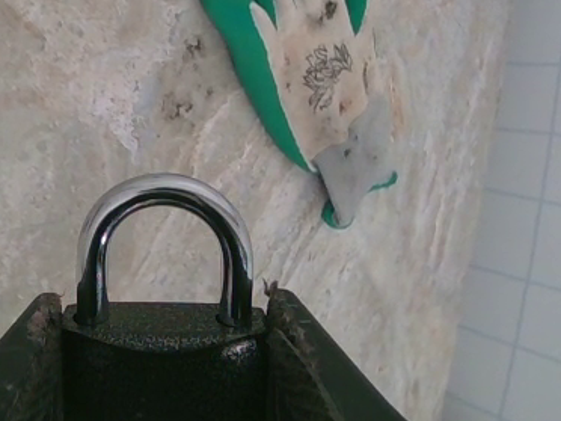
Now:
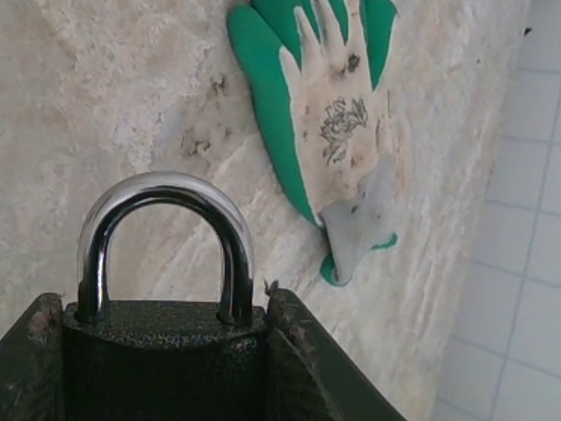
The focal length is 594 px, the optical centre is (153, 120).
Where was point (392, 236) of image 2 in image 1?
[392, 175]
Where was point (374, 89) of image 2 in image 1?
[357, 33]
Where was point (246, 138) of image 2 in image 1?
[229, 95]
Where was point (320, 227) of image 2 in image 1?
[315, 173]
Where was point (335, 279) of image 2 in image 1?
[337, 223]
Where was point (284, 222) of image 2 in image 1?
[278, 172]
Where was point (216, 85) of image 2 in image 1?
[191, 47]
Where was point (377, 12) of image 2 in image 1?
out of view
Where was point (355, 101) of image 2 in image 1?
[337, 47]
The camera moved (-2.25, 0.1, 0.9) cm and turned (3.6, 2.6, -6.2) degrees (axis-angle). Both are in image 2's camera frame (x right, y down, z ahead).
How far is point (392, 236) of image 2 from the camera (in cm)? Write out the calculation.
Match in image 1: (392, 175)
Lens distortion: small
Without the rotation = (392, 175) rotated by (-3.6, -2.6, 6.2) degrees = (354, 236)
Shift in x = 354 − 392 = -38 px
Pixels from centre = 354 − 153 = 201 px
Depth = (focal length × move right − pixels from centre × move ahead) / shift = (594 × (-2.25) − 201 × 0.9) / (-38) = (-1336.5 − 180.9) / (-38) = -1517.4 / (-38) = 39.9 cm
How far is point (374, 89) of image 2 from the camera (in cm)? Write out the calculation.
Match in image 1: (357, 33)
Lens distortion: small
Without the rotation = (357, 33) rotated by (-3.6, -2.6, 6.2) degrees = (332, 92)
Shift in x = 332 − 374 = -42 px
Pixels from centre = 332 − 153 = 179 px
Depth = (focal length × move right − pixels from centre × move ahead) / shift = (594 × (-2.25) − 179 × 0.9) / (-42) = (-1336.5 − 161.1) / (-42) = -1497.6 / (-42) = 35.7 cm
